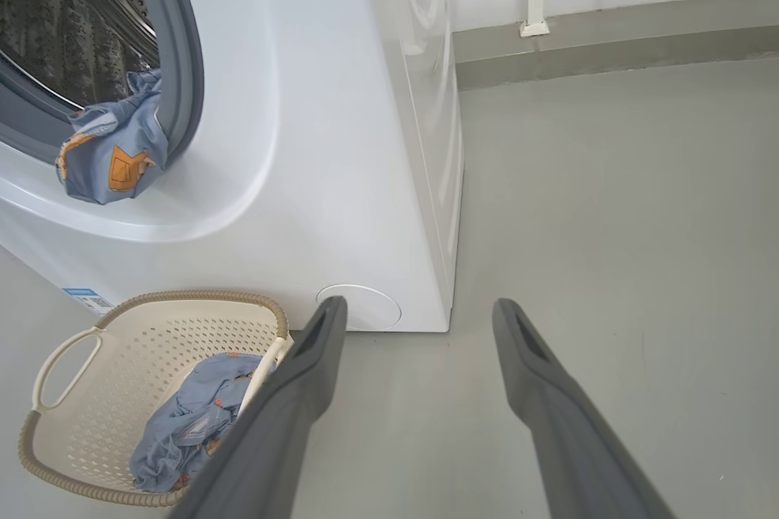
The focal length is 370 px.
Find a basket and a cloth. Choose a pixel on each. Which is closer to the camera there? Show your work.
Basket: pixel (165, 329), depth: about 49.0 cm
Cloth: pixel (112, 159), depth: about 28.9 cm
Compare the depths: 28.9 < 49.0
Closer to the camera: cloth
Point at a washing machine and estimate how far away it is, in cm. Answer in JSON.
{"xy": [296, 211], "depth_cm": 32.2}
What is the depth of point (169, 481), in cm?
39.0
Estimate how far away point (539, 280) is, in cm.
48.3
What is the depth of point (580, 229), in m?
0.52
